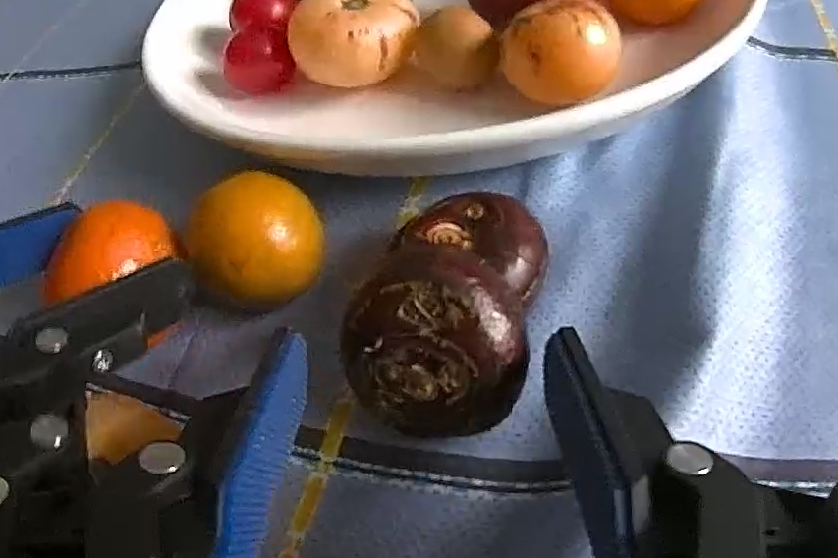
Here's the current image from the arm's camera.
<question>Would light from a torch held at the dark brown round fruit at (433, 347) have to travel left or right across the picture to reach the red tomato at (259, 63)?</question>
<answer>left</answer>
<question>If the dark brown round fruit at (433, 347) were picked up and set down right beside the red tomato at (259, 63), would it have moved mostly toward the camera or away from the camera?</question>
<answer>away from the camera</answer>
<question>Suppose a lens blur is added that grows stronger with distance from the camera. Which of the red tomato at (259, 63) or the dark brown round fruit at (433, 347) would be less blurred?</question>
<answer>the dark brown round fruit</answer>
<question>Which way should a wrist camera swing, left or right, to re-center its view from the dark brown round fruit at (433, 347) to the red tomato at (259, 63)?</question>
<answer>left</answer>
